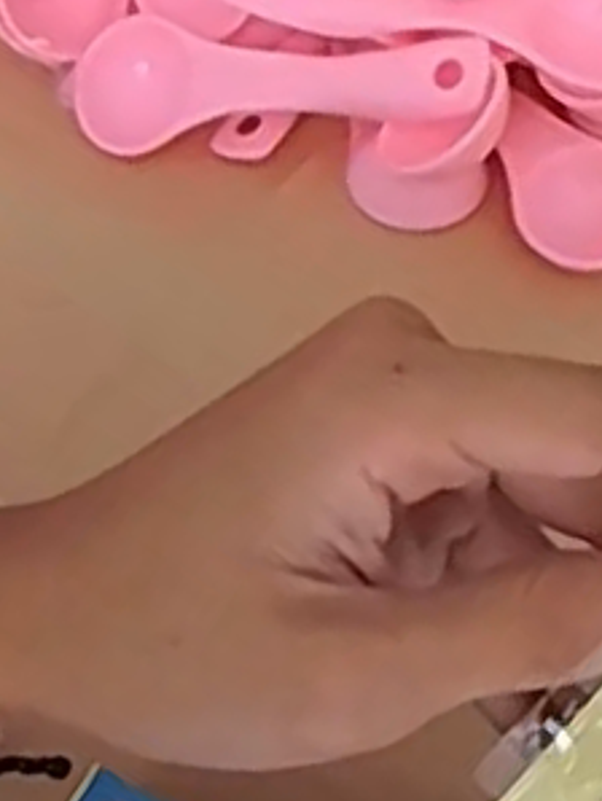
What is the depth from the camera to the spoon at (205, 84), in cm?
40.4
